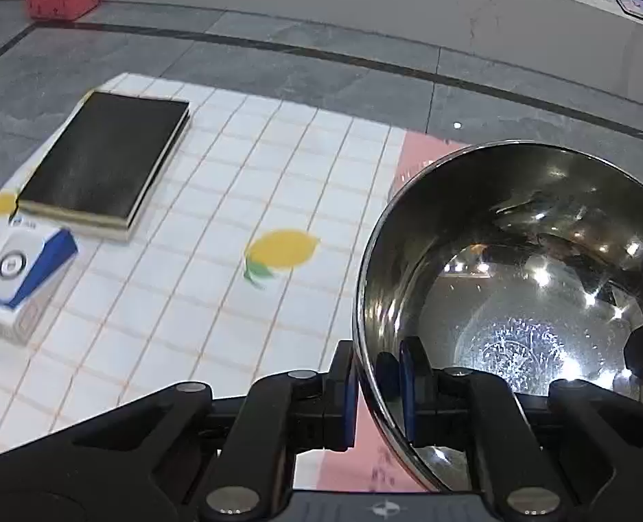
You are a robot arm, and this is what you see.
range to the spot at (194, 426) ... 89 mm
measured depth of the spot at (178, 20) ... 1612 mm
the spot at (245, 386) range from camera ... 399 mm
more distant: the spot at (336, 497) or the spot at (636, 41) ... the spot at (636, 41)
distance from camera to the spot at (472, 384) ... 101 mm
the spot at (157, 269) depth ... 465 mm
Distance (the spot at (178, 20), the spot at (194, 426)) ... 1818 mm
